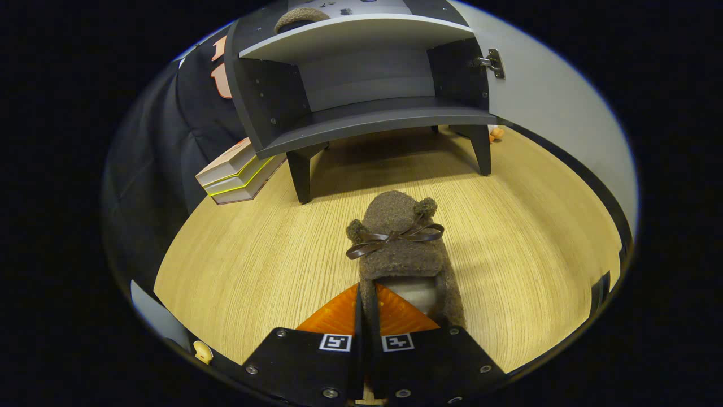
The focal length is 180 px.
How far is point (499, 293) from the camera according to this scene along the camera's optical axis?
12.6 centimetres

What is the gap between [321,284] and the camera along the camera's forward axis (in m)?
0.176

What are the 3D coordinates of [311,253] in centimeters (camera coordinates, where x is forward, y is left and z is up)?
(21.1, 6.7, -5.9)

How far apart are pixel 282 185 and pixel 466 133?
0.362 m

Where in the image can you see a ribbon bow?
(395, 236)

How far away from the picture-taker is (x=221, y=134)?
0.551 meters

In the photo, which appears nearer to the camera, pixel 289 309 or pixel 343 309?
pixel 343 309

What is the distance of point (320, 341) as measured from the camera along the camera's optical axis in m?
0.061

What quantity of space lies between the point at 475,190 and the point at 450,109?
14.0 cm

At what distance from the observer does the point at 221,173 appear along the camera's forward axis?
0.949 feet

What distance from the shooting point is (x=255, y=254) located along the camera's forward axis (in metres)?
0.221

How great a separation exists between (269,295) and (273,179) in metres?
0.305

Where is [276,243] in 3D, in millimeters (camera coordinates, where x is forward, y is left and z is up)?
(233, 126, -52)

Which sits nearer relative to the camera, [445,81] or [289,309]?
[289,309]

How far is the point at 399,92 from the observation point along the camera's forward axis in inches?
13.71

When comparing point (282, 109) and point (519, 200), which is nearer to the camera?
point (519, 200)

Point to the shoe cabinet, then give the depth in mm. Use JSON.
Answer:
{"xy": [361, 85], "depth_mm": 333}

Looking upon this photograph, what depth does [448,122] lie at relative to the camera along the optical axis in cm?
18.6

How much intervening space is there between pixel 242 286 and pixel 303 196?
0.182m
